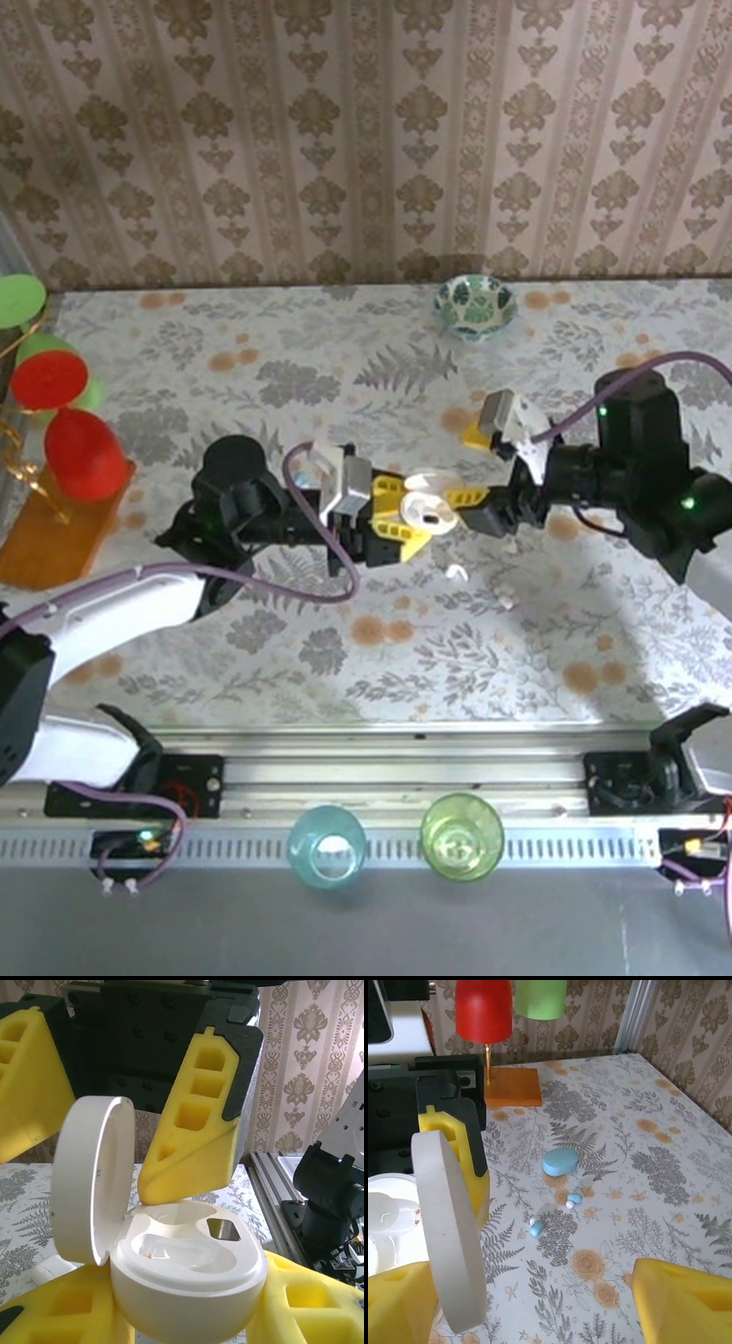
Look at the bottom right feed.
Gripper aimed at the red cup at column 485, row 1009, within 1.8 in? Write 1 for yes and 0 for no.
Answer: 0
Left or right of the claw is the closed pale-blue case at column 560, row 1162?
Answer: right
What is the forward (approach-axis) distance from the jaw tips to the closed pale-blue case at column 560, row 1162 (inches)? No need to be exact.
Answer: 14 in
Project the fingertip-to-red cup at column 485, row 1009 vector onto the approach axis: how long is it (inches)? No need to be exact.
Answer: 14 in
